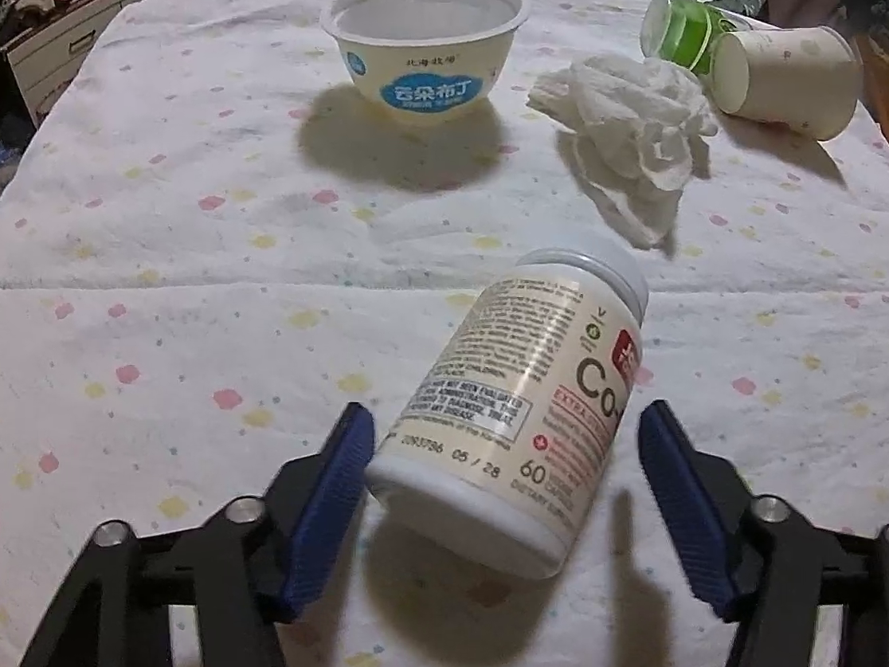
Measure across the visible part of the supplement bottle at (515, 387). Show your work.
True size ~ 4.3 cm
Endpoints: (443, 347), (614, 442)
Apparent size = sqrt((614 - 443)**2 + (442 - 347)**2) = 196 px
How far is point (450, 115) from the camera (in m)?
0.211
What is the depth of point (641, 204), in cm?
19.4
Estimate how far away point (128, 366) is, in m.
0.125
